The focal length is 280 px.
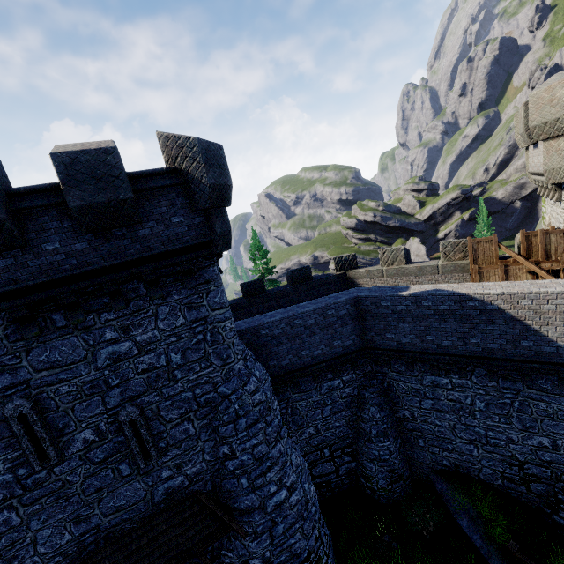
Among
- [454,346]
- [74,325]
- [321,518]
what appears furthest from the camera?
[321,518]

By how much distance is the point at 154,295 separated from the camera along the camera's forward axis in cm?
816

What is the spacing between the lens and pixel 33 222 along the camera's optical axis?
6562mm

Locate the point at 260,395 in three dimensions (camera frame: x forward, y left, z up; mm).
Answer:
(9992, 765, -4012)

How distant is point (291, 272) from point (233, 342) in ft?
24.4

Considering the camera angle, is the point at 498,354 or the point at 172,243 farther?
the point at 498,354

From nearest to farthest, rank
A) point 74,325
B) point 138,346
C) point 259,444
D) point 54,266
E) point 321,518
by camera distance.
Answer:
point 54,266, point 74,325, point 138,346, point 259,444, point 321,518

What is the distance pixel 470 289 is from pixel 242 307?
35.1ft

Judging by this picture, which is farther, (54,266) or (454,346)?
(454,346)

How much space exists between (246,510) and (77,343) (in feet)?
26.0

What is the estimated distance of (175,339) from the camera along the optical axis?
8.74m

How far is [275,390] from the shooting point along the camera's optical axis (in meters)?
13.0

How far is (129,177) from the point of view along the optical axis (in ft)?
24.0

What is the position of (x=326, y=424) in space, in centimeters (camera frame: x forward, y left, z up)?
(1409, -222, -711)

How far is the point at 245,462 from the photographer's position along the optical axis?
31.9 ft

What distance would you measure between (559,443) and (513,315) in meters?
5.62

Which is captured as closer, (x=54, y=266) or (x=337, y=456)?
(x=54, y=266)

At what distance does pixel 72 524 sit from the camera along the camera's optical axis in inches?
318

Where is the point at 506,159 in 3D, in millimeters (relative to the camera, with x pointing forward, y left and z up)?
(69312, -55125, 29999)

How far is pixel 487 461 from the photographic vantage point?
40.3ft

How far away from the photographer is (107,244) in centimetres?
725

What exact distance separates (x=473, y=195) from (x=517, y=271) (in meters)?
67.5

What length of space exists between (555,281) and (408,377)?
660 cm
